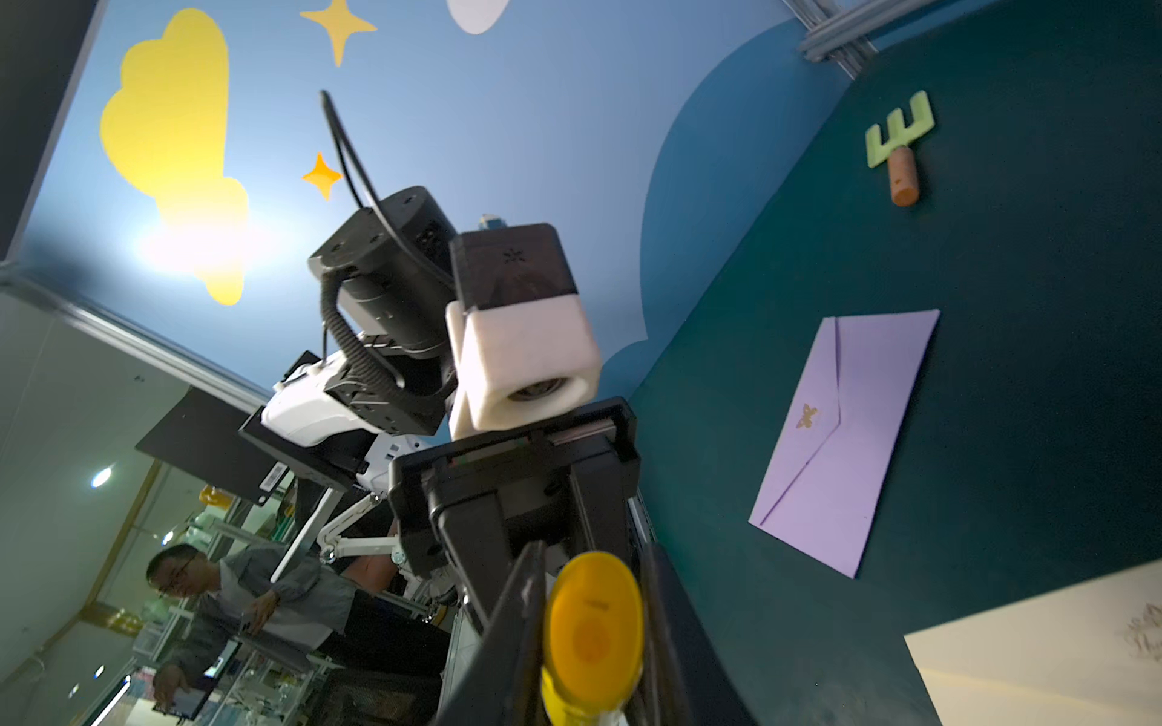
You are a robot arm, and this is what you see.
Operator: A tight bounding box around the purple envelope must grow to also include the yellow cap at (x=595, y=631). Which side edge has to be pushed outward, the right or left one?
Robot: left
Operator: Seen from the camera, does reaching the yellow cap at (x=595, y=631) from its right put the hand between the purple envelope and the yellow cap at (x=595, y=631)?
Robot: yes
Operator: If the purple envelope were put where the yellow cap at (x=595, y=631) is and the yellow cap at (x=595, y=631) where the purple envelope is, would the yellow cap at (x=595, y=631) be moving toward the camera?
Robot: no
